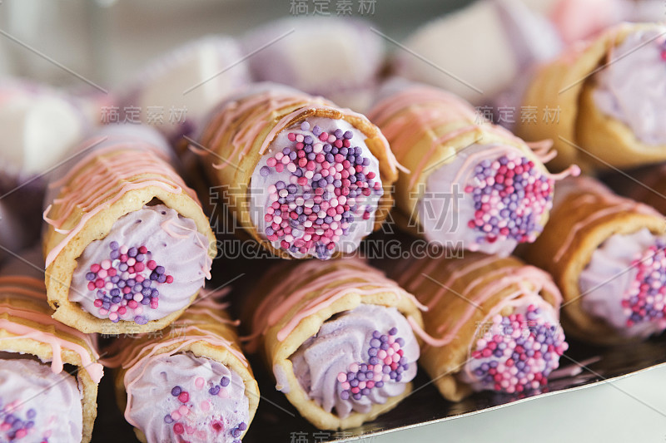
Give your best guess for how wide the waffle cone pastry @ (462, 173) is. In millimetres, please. Approx. 39 millimetres.
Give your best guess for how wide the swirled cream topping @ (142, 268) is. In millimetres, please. Approx. 37 millimetres.
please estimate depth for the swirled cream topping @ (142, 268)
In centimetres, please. Approx. 19.8 centimetres.
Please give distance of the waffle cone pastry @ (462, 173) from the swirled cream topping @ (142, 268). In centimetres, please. Approx. 9.0 centimetres.
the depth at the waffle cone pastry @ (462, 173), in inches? Approx. 8.8 inches.
